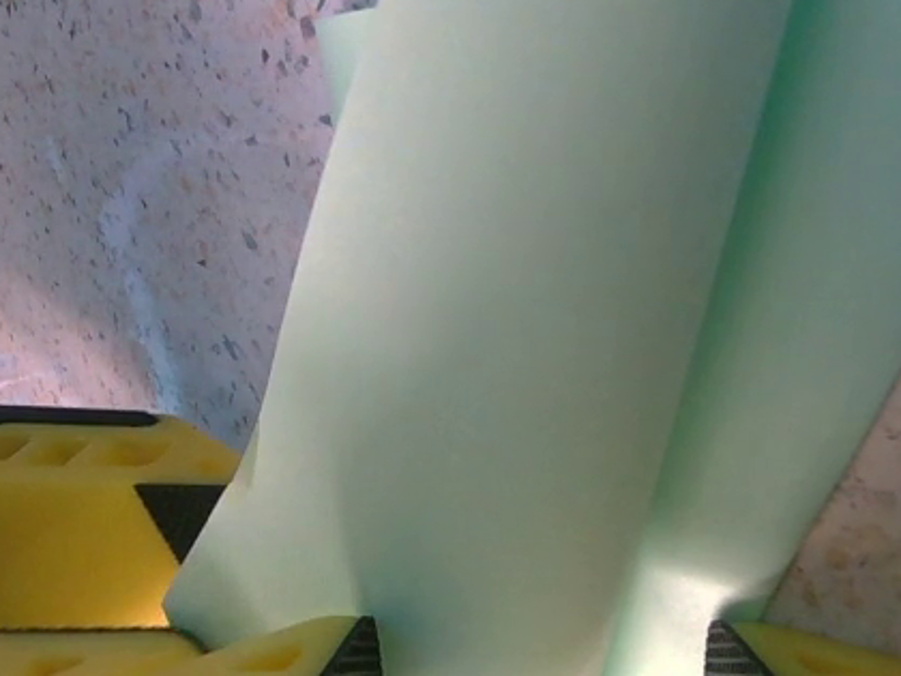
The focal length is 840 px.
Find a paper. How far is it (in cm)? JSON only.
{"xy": [550, 121], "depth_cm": 6.8}
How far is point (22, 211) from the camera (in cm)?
21.1
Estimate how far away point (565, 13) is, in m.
0.064
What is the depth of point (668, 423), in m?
0.081
